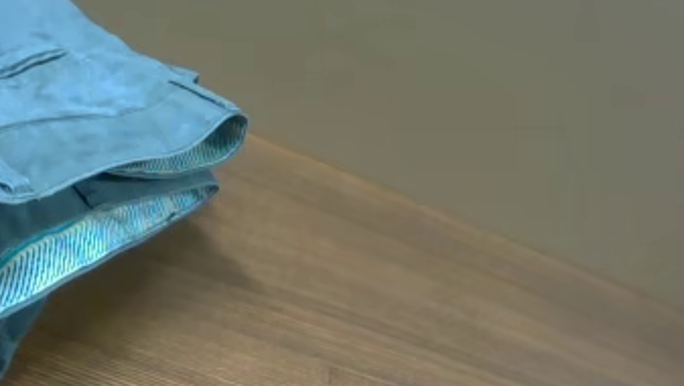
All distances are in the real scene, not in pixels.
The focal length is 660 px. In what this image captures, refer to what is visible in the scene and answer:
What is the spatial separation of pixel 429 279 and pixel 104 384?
0.293 metres

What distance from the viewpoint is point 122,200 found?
309 mm

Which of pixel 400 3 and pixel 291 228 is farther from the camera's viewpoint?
pixel 400 3

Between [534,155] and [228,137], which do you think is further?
[534,155]

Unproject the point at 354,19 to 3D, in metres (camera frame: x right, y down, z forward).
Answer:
(0.009, -0.147, 0.569)

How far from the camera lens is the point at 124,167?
29.8 cm

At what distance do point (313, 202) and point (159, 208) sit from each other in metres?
0.225

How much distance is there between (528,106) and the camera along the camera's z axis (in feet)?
1.992

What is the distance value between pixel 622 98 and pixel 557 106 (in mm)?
55

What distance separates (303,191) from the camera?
0.562 meters

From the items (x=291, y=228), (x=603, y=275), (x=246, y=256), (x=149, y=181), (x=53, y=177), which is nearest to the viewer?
(x=53, y=177)

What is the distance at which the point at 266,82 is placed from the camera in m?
0.596

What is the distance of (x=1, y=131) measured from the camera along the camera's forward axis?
26.1 centimetres

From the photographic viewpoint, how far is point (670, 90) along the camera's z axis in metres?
0.599

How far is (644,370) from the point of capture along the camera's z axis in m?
0.563

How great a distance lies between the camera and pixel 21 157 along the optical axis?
25.4 centimetres

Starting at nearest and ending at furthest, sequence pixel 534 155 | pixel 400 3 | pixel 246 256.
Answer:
pixel 246 256 → pixel 400 3 → pixel 534 155

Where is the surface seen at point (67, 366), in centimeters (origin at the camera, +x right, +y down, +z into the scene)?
(-13.0, 8.2, 29.9)

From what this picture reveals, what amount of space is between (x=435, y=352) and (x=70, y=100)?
0.281 meters

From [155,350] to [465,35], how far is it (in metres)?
0.381

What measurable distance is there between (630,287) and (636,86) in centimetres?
22.4

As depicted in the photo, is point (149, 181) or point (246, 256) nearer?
point (149, 181)

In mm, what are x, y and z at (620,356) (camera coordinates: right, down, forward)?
(231, 137, 564)
